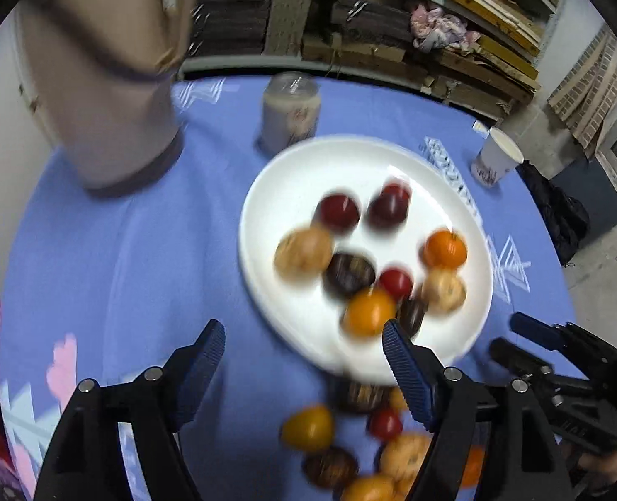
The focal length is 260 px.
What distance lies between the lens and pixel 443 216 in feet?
0.887

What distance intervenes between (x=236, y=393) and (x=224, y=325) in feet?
0.184

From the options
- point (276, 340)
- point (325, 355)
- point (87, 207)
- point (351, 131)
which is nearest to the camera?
point (325, 355)

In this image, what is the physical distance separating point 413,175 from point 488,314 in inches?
7.43

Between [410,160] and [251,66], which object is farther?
[251,66]

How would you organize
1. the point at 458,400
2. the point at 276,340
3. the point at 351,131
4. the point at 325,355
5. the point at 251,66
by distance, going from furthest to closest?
the point at 251,66
the point at 351,131
the point at 276,340
the point at 325,355
the point at 458,400

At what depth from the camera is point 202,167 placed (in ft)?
0.879

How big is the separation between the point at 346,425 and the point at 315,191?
223 millimetres

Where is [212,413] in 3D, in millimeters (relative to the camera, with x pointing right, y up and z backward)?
(-74, -125, -157)

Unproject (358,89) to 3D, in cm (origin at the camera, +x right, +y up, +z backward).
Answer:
(9.5, 30.5, -40.7)

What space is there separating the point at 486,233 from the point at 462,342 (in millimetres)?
187

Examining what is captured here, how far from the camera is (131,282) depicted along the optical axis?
194 millimetres

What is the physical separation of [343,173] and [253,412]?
253 millimetres

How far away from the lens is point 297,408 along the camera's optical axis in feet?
0.554

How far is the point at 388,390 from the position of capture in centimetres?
16.8

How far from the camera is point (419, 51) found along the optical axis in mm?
870

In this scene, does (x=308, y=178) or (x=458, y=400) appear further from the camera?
(x=308, y=178)

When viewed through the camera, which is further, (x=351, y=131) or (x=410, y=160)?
(x=351, y=131)

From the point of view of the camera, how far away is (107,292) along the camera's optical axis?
0.184 m

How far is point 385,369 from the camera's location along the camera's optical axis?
168mm

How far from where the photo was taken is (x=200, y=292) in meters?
0.202

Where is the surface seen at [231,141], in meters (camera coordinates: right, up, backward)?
(-0.097, 0.137, -0.291)

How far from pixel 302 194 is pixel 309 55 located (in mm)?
1049
